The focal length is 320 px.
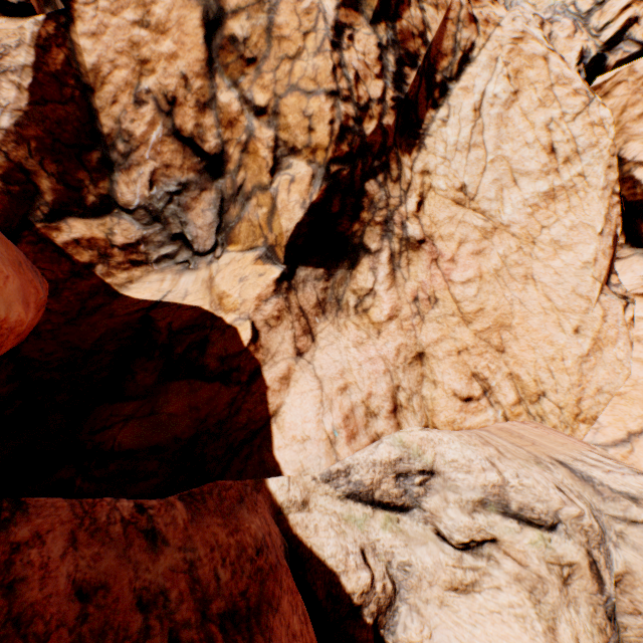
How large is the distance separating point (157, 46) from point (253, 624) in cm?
1626

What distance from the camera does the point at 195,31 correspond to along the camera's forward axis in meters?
11.1

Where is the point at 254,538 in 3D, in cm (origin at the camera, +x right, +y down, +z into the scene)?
(-100, 324, 481)

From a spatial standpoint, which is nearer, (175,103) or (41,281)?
(41,281)

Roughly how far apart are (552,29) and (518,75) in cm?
563

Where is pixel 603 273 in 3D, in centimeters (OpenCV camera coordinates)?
(1126, -191, 1284)

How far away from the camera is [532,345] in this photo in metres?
11.9

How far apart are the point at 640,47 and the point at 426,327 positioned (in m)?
19.2

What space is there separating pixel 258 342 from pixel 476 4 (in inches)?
664

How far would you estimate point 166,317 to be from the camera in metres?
10.3

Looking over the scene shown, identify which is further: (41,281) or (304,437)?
(304,437)

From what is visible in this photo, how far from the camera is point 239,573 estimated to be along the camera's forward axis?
4.27 metres

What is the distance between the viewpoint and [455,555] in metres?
6.69

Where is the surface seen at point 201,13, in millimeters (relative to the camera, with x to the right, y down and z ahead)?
(-4079, -10461, 10922)

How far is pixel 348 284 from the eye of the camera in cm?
1274

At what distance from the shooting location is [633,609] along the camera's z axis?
6.11 m

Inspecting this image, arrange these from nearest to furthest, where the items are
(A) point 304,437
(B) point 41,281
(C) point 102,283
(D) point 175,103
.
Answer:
(B) point 41,281 < (A) point 304,437 < (C) point 102,283 < (D) point 175,103

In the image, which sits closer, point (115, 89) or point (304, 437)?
point (304, 437)

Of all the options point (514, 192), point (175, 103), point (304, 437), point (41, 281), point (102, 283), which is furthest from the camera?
point (514, 192)

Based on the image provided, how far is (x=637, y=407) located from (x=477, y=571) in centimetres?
929

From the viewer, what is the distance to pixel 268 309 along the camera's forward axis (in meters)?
10.3

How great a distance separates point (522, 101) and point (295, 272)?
12473 mm

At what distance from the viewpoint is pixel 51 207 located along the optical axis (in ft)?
34.9
